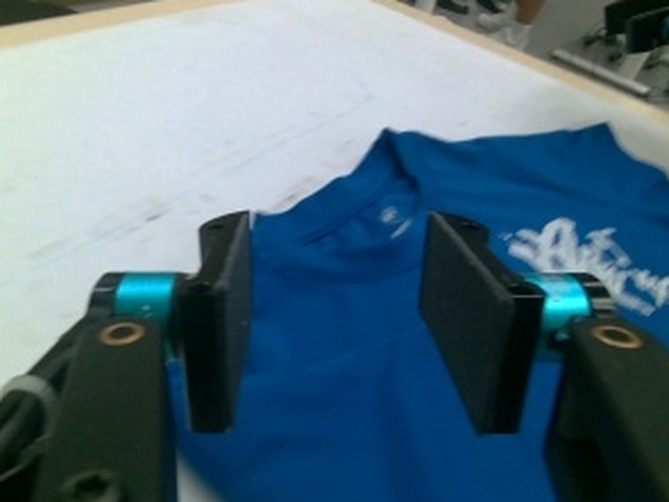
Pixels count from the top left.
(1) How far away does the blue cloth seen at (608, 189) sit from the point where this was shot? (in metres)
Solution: Looks like 0.346 m.
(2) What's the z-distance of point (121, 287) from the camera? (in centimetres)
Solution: It's 8.0 cm away.
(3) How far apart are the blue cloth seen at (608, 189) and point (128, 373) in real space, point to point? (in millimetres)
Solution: I'd say 360 mm.
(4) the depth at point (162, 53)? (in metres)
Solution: It's roughly 0.369 m from the lens.
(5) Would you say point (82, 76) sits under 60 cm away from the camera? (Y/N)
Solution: Y
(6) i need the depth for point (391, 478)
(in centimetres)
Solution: I'd estimate 16.8 cm.
